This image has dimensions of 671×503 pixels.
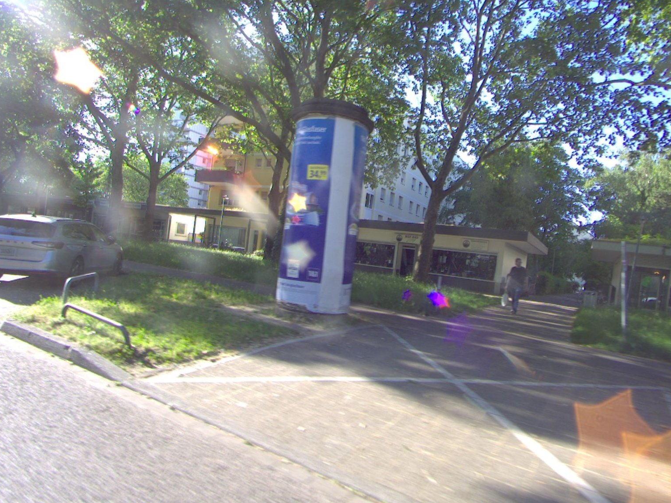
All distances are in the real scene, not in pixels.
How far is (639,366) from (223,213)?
2947 cm

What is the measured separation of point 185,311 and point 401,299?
5975 millimetres

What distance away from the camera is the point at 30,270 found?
349 inches

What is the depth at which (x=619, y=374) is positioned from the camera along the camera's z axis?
6589 mm

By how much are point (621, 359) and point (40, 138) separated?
33.8 meters

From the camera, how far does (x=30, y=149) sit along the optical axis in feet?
96.5

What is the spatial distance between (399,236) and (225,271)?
16.2m

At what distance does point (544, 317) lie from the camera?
1429cm

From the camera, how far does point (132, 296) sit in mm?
8809

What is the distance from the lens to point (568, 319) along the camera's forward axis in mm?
14391

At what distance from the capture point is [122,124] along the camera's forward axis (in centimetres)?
2373

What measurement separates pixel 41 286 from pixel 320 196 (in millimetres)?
6793

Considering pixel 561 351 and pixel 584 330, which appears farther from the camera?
pixel 584 330

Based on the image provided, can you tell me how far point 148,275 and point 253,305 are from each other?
192 inches

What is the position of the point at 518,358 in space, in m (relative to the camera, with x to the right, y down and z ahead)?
(3.03, 1.70, 7.04)

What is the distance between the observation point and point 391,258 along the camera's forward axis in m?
36.3

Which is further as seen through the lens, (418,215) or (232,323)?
(418,215)

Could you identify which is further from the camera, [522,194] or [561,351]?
[522,194]

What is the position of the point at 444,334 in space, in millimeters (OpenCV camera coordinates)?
(2140, 1560, 8407)

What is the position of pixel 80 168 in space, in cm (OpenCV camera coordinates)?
(-1965, -618, 3433)

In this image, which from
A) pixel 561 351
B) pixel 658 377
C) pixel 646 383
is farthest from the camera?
pixel 561 351

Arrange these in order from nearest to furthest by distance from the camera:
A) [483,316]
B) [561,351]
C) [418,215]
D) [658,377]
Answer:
[658,377]
[561,351]
[483,316]
[418,215]

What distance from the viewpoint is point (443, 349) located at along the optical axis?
706cm
